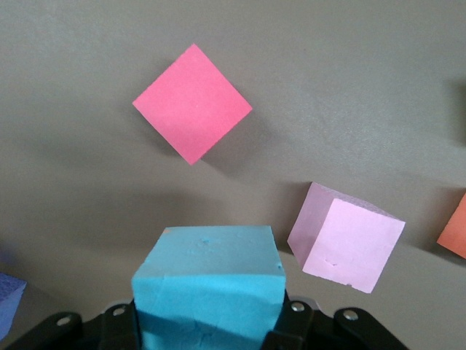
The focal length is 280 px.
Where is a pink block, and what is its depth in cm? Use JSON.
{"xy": [342, 240], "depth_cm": 21.3}
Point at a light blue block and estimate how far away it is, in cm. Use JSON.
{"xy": [209, 284], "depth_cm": 11.1}
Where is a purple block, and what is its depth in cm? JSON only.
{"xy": [12, 287], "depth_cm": 26.3}
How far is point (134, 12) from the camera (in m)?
0.236
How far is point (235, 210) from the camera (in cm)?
26.7
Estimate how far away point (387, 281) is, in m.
0.283
